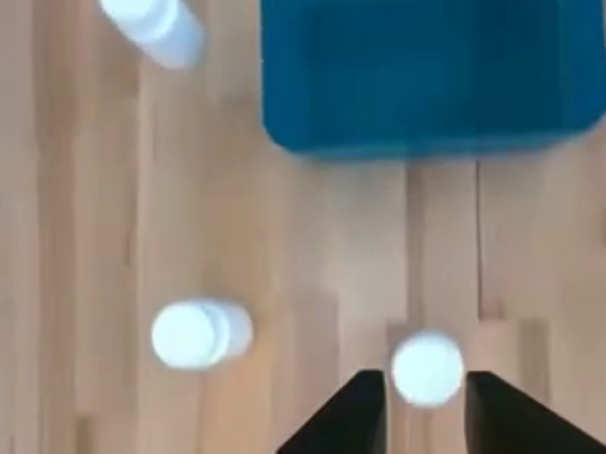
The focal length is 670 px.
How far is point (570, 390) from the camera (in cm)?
40.8
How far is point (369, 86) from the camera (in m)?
0.427
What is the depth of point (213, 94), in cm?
43.8
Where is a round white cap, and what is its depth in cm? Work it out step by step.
Position in the image: (426, 359)
Endpoints: (427, 333), (427, 406)
Size in the image = 406 - 333 = 73 px
Actual size ≈ 3.8 cm
Distance = focal length * actual size / size in the image = 670 * 3.8 / 73 = 34.9 cm
